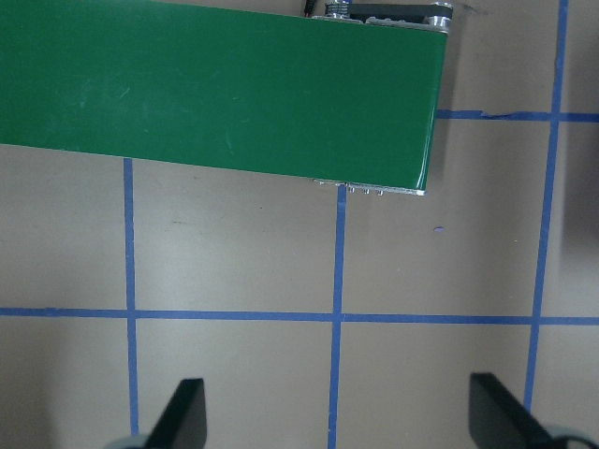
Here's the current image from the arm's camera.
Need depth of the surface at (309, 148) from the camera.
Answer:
Looks like 42.4 cm.
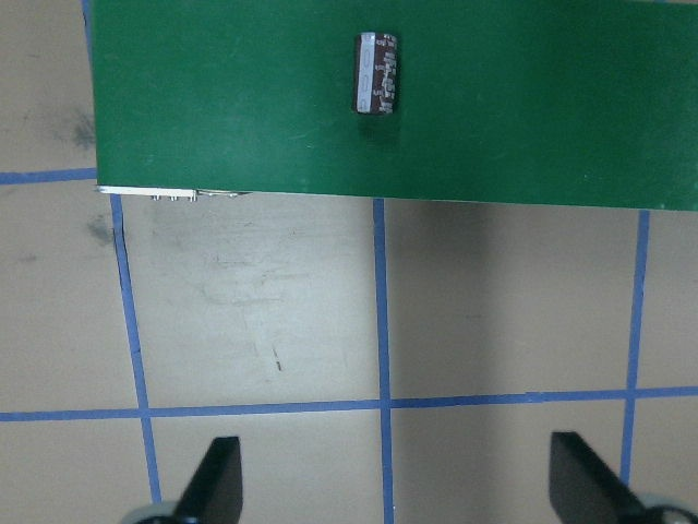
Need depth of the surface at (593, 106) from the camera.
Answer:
Looks like 37.7 cm.
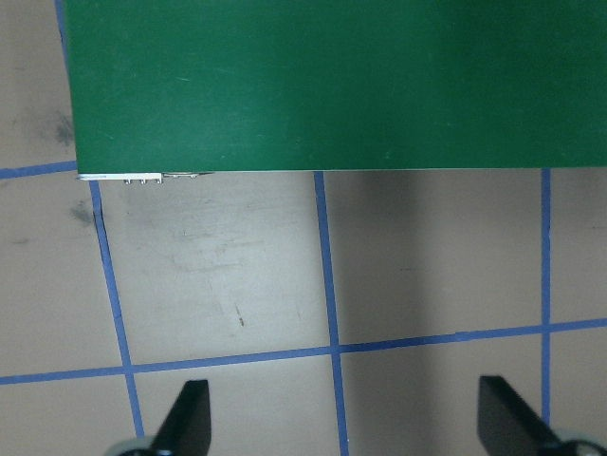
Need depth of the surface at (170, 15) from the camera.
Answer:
Looks like 37.5 cm.
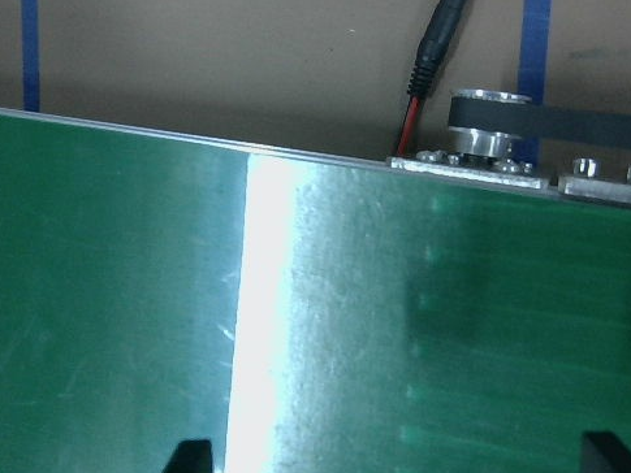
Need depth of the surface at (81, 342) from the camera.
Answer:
Looks like 23.9 cm.
